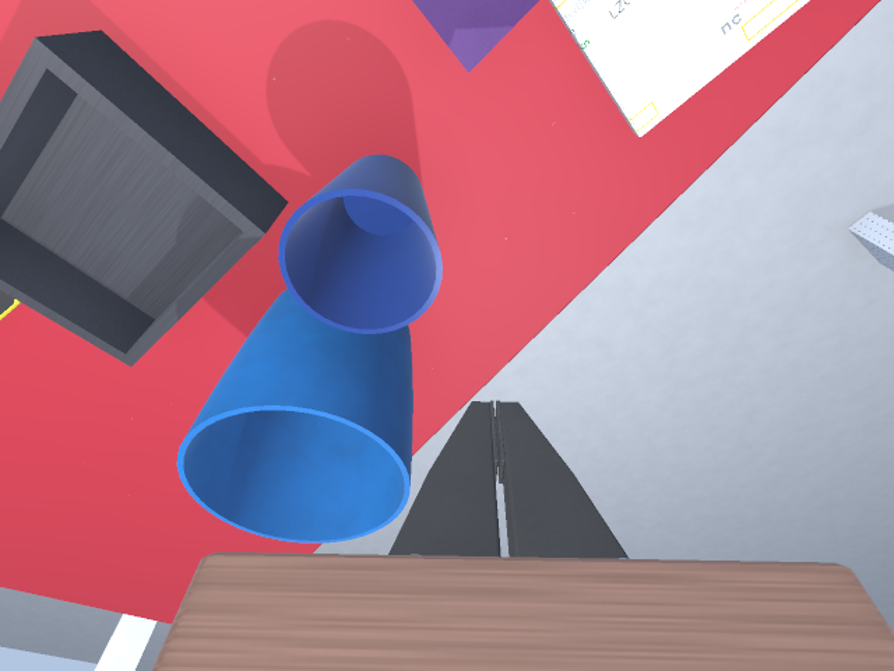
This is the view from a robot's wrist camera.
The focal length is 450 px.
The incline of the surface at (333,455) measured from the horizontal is 87°.
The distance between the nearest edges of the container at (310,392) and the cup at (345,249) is 2.0 centimetres.
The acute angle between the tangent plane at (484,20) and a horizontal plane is 0°.
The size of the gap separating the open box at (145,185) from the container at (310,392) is 3.5 centimetres.
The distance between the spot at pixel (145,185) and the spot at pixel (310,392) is 17.3 centimetres.
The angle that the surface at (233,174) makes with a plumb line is 0°.
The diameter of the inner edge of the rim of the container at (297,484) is 11.8 centimetres.
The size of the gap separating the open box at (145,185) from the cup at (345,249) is 2.7 centimetres.
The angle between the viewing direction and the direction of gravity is 37°.
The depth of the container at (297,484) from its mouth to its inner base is 12.6 centimetres.
